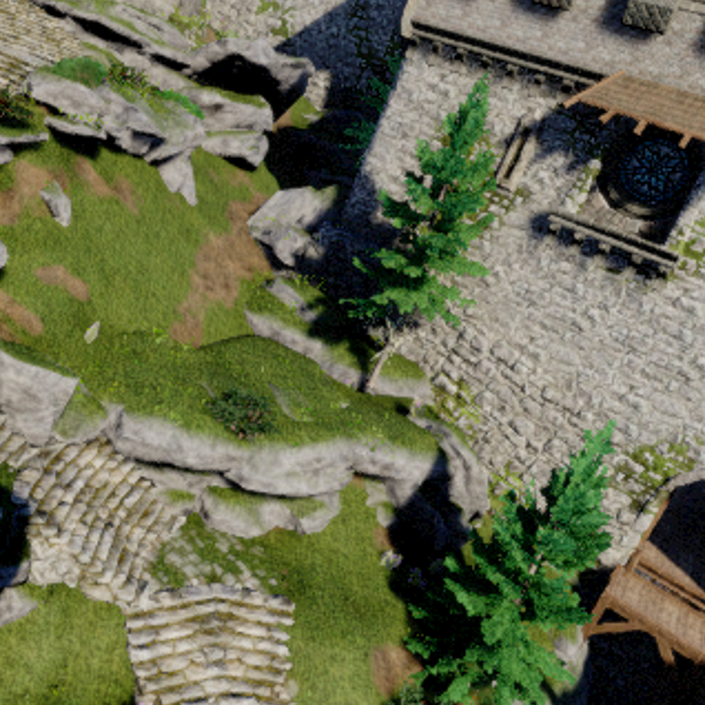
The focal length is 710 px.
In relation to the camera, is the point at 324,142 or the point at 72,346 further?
the point at 324,142

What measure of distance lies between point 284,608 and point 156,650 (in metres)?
3.46

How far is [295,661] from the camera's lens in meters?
17.4

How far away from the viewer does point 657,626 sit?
22661 mm

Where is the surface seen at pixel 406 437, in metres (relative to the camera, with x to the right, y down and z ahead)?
(1.52, 2.57, 22.39)

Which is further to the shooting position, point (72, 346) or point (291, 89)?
point (291, 89)

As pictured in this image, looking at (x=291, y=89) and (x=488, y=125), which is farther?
(x=291, y=89)

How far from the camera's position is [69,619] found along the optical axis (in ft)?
50.0

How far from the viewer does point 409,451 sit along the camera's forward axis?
2212 centimetres

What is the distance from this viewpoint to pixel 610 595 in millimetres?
23141

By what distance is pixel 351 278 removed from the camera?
2811 cm

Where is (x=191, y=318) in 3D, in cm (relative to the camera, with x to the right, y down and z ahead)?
(-564, -122, 2392)

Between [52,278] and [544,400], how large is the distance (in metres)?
16.8

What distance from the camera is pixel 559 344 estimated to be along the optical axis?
84.3ft

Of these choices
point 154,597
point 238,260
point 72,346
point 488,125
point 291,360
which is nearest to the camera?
point 154,597

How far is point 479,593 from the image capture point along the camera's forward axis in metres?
19.2

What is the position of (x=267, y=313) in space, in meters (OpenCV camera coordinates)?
(-3.27, -1.48, 25.91)

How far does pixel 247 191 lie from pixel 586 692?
23.3 metres

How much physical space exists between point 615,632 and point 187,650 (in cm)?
1531

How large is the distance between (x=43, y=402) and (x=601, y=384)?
59.1ft

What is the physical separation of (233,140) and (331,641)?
2241 centimetres

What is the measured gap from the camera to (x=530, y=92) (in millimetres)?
25039

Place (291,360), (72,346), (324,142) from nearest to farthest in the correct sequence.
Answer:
(72,346) → (291,360) → (324,142)
